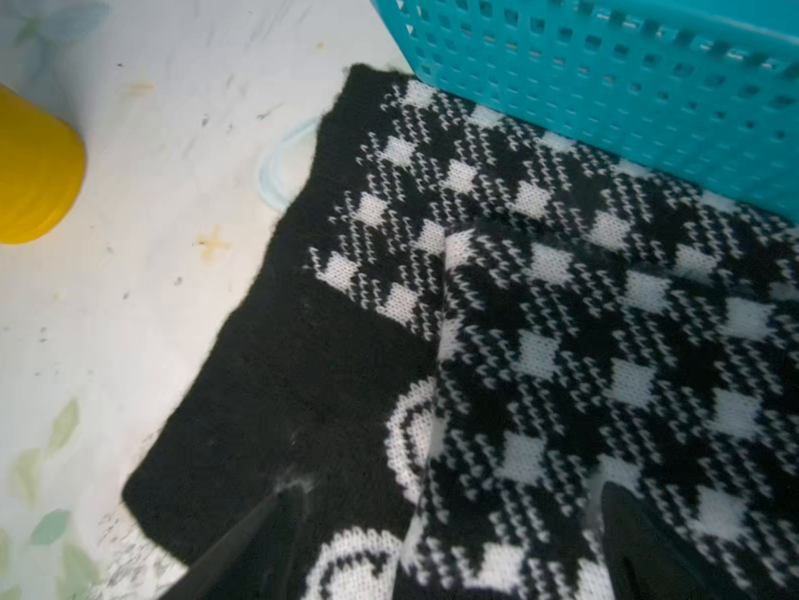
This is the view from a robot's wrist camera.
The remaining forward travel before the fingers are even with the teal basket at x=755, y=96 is 3.1 in.
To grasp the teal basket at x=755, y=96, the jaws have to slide right.
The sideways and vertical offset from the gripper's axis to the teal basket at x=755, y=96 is 4.5 in right and 3.8 in up.
